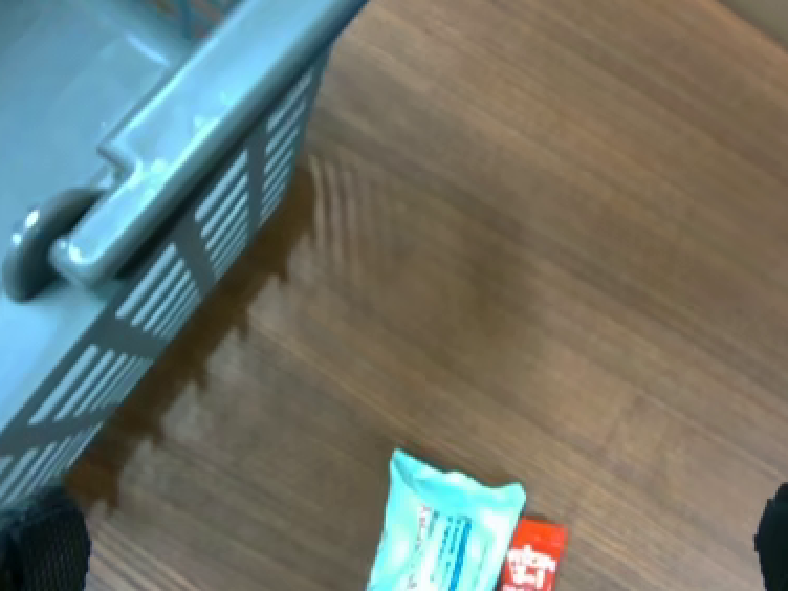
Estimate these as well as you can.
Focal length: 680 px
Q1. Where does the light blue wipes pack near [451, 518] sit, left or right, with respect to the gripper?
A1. right

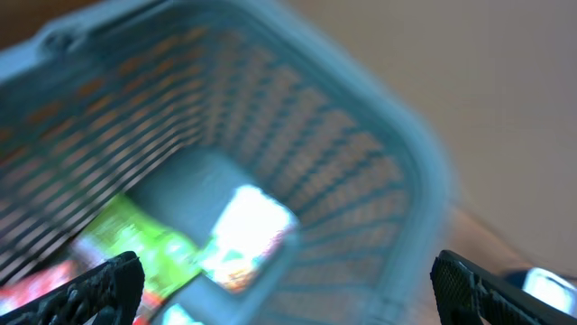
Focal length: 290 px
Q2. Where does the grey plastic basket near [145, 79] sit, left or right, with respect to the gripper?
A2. left

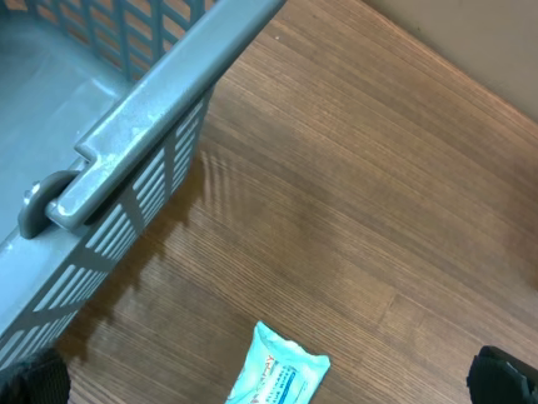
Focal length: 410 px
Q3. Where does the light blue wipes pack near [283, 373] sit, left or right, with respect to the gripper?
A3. right

